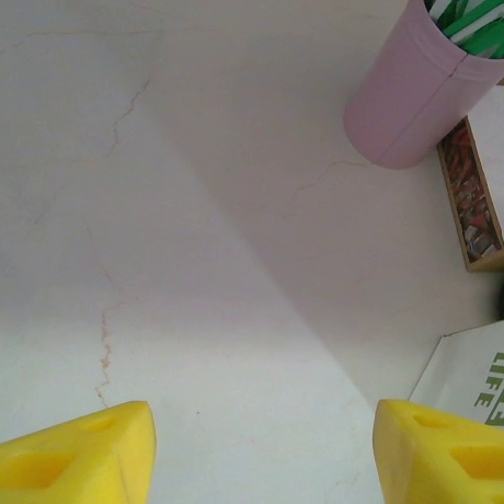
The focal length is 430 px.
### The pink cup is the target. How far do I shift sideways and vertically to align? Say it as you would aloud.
Right fourteen centimetres, up five centimetres

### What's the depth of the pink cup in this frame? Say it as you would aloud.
Thirty-six centimetres

